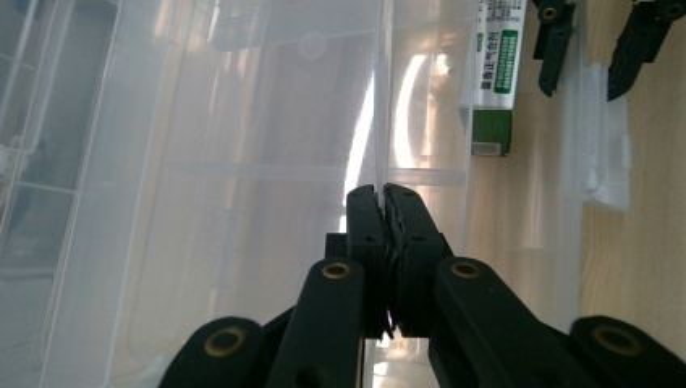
Question: How far is the surface at (638, 254) from me, looking through this camera? Answer in a sentence.
Answer: The surface at (638, 254) appears at a camera distance of 22.4 cm.

Question: How far is the surface at (643, 102) from the surface at (455, 270)? Answer in a sentence.
Answer: Going straight from the surface at (643, 102) to the surface at (455, 270) covers 25.7 cm.

Question: I'm trying to figure out if the surface at (455, 293) or the surface at (656, 217) is closer to the camera. Which? Answer in a sentence.
Answer: In the comparison between the surface at (455, 293) and the surface at (656, 217), the closer to the camera is the surface at (455, 293).

Question: How far is the surface at (643, 102) from me, looking through this camera? Answer in a sentence.
Answer: Along the camera's viewing axis, the surface at (643, 102) is 23.7 cm out.

Question: What's the camera's distance to the surface at (455, 270)? Answer in a sentence.
Answer: Seen from the camera, the surface at (455, 270) lies at a depth of 7.2 cm.

Question: what is distance of the surface at (471, 246) to the camera
Answer in a sentence.
Answer: The surface at (471, 246) has a depth from the camera of 26.4 cm.

